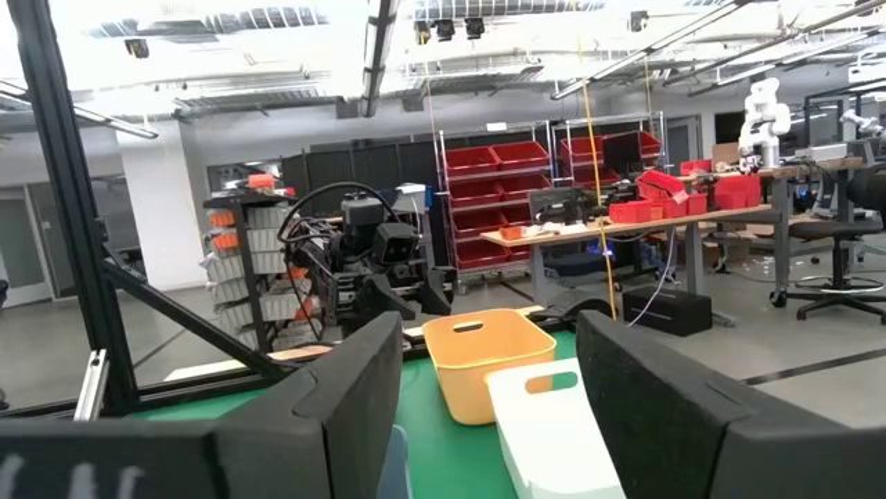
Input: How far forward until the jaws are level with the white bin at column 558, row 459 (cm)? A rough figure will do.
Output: around 21 centimetres
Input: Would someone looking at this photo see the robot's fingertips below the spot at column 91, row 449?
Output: no
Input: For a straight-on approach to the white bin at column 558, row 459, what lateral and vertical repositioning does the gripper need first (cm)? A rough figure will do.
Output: 9 centimetres right / 25 centimetres down
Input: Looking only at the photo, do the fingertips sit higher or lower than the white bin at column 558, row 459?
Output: higher
